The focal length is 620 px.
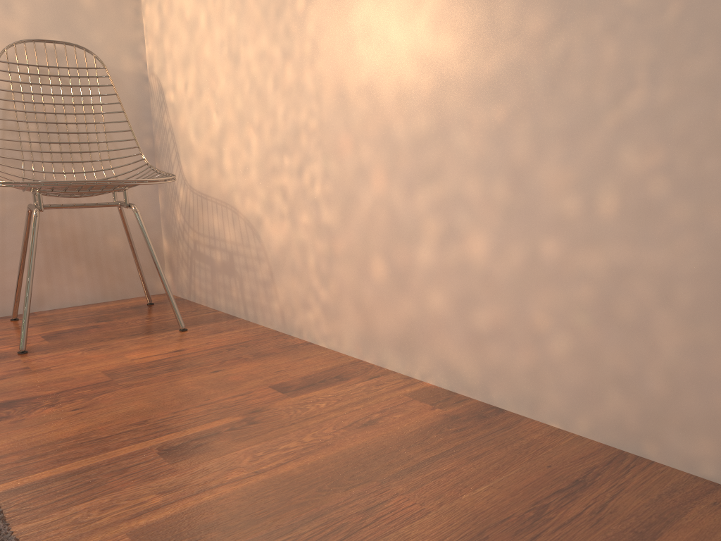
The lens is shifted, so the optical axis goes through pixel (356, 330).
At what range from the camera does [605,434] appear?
1.14 meters

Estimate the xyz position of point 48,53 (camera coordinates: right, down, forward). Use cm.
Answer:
(-103, -93, 209)

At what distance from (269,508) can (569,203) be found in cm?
73

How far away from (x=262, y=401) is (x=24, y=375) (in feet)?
2.12

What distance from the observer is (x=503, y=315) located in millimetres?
1266

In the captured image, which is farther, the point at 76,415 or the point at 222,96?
the point at 222,96

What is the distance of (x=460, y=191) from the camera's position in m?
1.29

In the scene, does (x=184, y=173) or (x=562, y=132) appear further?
(x=184, y=173)

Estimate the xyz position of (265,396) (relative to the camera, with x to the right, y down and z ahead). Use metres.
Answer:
(-0.20, 0.15, 1.39)

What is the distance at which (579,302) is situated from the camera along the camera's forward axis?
44.6 inches

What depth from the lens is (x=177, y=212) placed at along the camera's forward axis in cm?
233

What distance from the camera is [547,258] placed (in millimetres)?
1167

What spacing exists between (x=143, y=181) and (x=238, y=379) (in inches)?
27.7

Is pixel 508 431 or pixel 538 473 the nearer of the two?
pixel 538 473

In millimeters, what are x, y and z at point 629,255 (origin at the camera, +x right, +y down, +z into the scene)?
(460, -127, 1046)

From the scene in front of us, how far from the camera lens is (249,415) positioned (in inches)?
50.6

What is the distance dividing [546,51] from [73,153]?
1736 mm

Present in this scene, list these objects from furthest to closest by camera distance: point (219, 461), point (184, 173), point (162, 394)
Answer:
point (184, 173) → point (162, 394) → point (219, 461)

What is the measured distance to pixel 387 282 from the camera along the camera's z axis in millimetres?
1514

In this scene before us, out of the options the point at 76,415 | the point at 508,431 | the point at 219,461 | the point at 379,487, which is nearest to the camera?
the point at 379,487

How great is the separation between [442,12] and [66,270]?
164 centimetres

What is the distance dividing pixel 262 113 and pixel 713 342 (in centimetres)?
133

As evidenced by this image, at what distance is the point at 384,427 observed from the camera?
122cm
